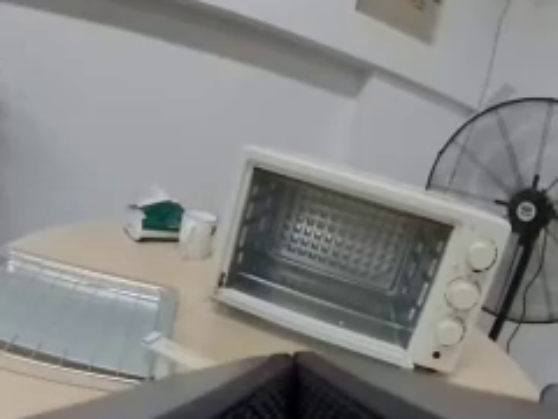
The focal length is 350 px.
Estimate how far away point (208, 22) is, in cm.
134.4
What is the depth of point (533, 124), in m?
1.012
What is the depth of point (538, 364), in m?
1.185
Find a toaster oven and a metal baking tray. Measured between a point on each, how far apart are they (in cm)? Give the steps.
Toaster oven: at (363, 264), depth ≈ 73.8 cm
Metal baking tray: at (29, 308), depth ≈ 38.8 cm
Offset in the image plane ≈ 50.9 cm
Depth offset = 73.8 - 38.8 = 35.0 cm
Distance = √(offset in the image plane² + depth offset²) = √(50.9² + 35.0²) = 61.8 cm
